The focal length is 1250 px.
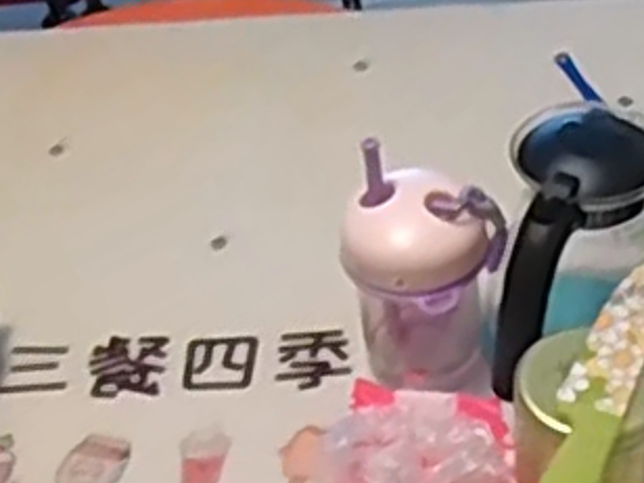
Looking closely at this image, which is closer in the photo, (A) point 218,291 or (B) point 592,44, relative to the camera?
(A) point 218,291

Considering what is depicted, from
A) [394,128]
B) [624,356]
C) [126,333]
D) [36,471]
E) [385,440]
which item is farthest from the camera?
[394,128]

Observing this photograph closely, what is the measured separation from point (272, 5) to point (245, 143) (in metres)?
0.72

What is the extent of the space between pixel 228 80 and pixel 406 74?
0.17 m

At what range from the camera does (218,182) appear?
1070mm

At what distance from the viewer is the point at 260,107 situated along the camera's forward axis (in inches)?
44.97

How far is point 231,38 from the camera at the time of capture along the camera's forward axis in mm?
1211

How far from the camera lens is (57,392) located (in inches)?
35.96

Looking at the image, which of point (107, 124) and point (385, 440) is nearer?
point (385, 440)

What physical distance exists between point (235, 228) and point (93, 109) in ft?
0.79

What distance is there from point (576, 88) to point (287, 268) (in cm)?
33.4

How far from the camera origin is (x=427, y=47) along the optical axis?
1.17m

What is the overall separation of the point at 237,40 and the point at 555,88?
31.0cm

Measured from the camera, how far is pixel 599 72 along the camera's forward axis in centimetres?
112.0

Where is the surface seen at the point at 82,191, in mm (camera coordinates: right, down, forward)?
(-209, -44, 1103)

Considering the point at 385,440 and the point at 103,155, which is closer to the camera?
the point at 385,440

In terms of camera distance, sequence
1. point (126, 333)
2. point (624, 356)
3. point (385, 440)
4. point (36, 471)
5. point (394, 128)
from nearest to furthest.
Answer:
1. point (624, 356)
2. point (385, 440)
3. point (36, 471)
4. point (126, 333)
5. point (394, 128)

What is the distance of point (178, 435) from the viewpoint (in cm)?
87.3

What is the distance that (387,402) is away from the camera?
79.1 centimetres

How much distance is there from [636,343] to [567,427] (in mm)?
71

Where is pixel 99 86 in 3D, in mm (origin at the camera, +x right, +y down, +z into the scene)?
(-209, -145, 1187)

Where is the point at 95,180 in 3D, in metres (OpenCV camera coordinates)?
(-0.199, -0.053, 1.109)

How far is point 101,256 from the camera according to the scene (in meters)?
1.02
